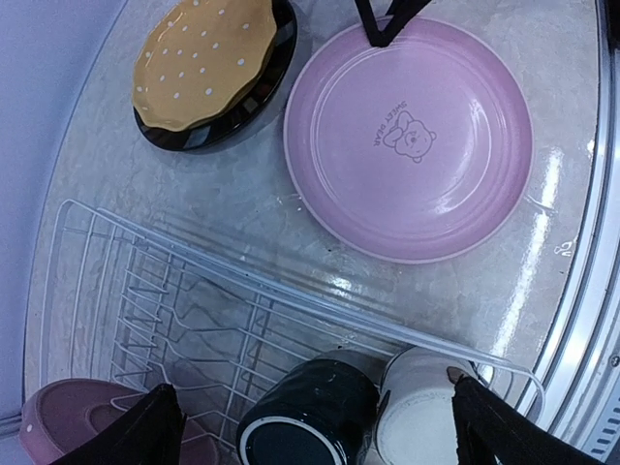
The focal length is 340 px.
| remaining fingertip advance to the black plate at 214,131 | 0.270 meters |
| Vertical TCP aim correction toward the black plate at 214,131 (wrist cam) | up |
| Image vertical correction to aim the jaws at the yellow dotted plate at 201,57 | up |
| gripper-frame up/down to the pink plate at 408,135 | up: 0.042 meters |
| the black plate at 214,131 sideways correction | left: 0.096 meters |
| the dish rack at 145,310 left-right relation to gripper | left |
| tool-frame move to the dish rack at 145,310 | left: 0.193 meters, down: 0.152 meters, forward: 0.223 meters |
